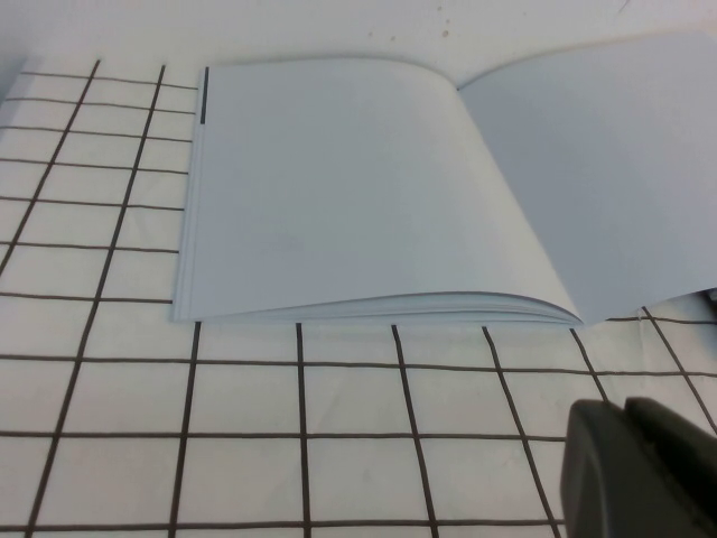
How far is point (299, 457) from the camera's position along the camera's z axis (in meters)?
0.281

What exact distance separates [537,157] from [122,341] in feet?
1.006

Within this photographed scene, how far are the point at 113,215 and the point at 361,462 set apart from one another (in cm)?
20.9

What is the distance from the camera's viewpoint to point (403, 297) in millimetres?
341

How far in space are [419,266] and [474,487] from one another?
0.398 ft

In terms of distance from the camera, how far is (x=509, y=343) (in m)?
0.345

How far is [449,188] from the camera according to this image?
0.420 m

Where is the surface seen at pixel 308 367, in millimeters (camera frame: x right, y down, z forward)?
(-21, 42, 318)

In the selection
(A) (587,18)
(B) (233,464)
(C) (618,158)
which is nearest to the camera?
(B) (233,464)

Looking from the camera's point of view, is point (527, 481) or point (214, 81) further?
point (214, 81)

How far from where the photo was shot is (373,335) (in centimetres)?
33.8

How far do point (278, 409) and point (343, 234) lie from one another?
117mm

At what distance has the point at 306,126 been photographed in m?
0.467

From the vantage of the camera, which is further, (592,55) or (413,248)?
(592,55)

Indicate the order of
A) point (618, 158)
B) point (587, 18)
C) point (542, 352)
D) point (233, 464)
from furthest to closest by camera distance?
point (587, 18) → point (618, 158) → point (542, 352) → point (233, 464)

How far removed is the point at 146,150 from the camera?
0.444m

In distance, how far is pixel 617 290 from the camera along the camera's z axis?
1.239ft

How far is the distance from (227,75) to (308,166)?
0.487 ft

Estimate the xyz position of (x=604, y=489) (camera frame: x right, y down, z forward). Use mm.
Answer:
(31, 26, 85)

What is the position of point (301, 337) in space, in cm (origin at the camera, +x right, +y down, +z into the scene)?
(-2.6, 2.9, 33.2)

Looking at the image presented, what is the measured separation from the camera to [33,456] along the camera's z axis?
26.9 centimetres

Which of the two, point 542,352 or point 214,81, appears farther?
point 214,81

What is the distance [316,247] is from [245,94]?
0.191 metres
